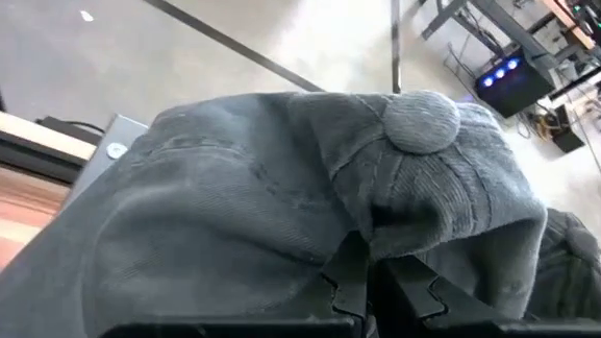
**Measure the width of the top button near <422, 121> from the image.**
~0.021 metres.

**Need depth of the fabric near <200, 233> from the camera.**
~0.098 metres.

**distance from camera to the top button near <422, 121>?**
~0.092 metres.

